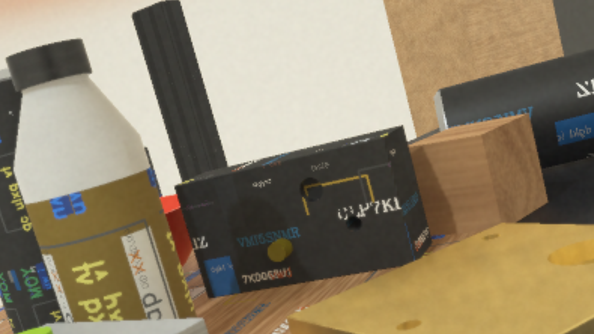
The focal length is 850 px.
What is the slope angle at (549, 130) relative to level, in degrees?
80 deg

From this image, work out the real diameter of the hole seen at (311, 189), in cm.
1.2 cm

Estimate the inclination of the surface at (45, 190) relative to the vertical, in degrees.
0 deg

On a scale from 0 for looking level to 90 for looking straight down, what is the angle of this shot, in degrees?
6 deg

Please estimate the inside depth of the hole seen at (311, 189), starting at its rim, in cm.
0.5 cm

